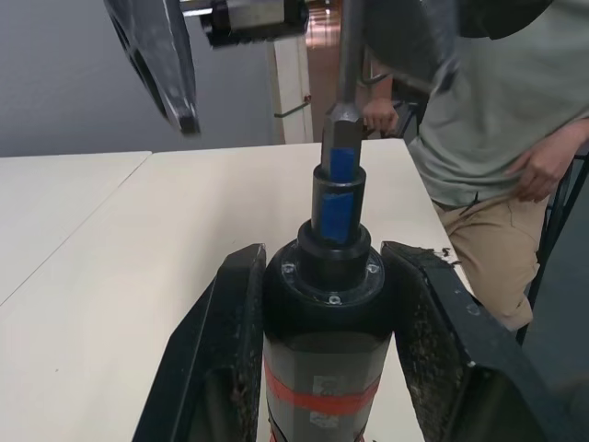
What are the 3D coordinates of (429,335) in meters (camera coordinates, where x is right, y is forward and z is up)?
(0.025, 0.068, -0.021)

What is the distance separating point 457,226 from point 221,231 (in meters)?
0.685

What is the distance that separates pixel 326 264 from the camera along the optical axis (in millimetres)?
75

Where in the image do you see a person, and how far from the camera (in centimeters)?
(487, 119), 76.8 centimeters

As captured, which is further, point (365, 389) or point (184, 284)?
point (184, 284)

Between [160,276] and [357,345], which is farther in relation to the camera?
[160,276]

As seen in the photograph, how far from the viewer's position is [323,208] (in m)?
0.073

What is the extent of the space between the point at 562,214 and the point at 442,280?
100.8 centimetres

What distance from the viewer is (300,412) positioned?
9.2cm

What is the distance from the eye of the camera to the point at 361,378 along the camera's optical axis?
0.086m

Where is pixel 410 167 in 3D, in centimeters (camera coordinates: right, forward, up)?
(16.8, 52.6, 8.1)

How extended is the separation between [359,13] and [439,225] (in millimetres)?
329

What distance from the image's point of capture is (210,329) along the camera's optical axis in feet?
0.212

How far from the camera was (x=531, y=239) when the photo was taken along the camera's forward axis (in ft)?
2.649

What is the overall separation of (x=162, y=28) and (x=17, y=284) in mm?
351

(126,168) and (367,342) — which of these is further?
(126,168)

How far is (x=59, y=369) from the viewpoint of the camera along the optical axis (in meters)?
0.240

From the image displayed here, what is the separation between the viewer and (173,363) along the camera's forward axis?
6.1cm
